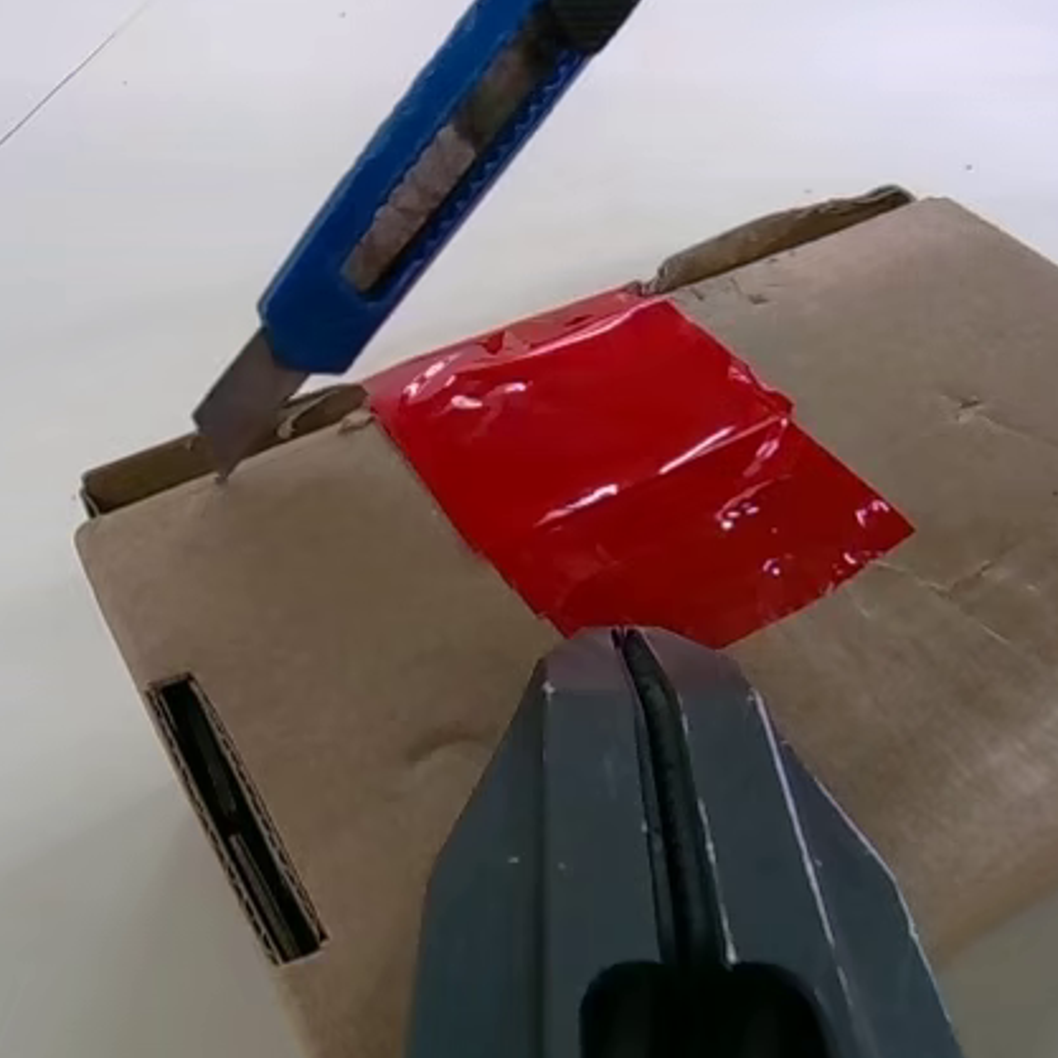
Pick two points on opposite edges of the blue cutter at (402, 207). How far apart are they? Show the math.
Real size ≈ 1.3 cm
Edge pixels: (352, 168), (446, 242)
Size in the image = sqrt((446 - 352)^2 + (242 - 168)^2) = 120 px
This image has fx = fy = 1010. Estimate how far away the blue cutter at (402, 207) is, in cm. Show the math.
Distance = focal length * real size / size in the image = 1010 * 1.3 / 120 = 10.9 cm
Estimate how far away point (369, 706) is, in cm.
10.6
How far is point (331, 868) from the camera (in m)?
0.093
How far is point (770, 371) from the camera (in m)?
0.140
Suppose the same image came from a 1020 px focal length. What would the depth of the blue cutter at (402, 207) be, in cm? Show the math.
Distance = focal length * real size / size in the image = 1020 * 1.3 / 120 = 11.1 cm
